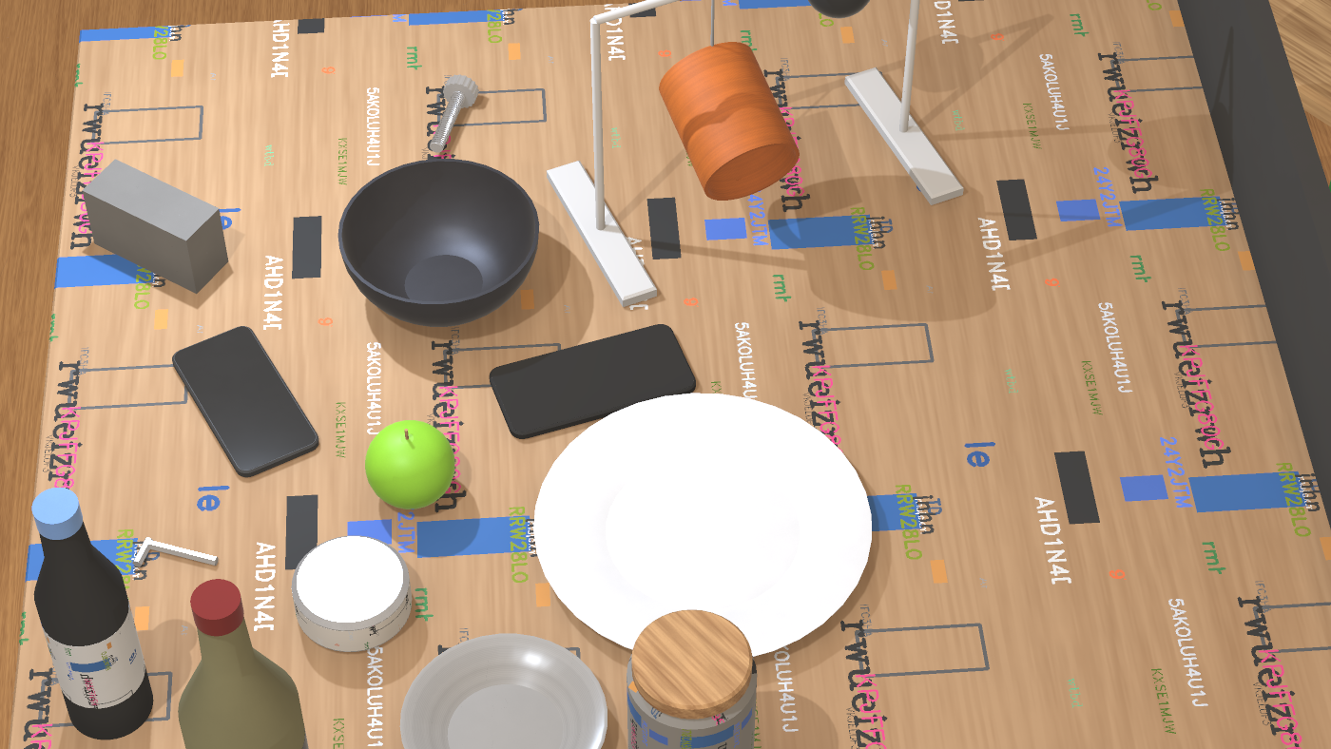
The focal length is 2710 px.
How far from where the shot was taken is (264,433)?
2.082 metres

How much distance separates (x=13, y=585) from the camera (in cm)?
284.0

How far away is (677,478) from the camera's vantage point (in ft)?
6.754

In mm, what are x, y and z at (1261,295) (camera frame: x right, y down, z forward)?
(480, -64, 2186)

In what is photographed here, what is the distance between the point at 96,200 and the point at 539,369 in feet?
1.264

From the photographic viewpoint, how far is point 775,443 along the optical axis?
207.2cm

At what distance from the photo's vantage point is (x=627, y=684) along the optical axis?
1.792 m

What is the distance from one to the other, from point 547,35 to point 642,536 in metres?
0.561

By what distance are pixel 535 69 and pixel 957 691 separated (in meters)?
0.722

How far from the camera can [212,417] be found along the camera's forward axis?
6.865 feet

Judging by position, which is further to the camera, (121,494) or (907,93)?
(907,93)

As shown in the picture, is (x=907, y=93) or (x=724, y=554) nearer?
(x=724, y=554)

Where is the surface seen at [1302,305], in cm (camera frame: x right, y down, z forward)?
(48.7, -5.3, 207.3)

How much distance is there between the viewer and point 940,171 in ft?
7.414

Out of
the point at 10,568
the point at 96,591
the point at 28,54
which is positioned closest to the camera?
the point at 96,591

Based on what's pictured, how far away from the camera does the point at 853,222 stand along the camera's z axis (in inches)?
88.12

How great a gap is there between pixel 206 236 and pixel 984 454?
64.0cm
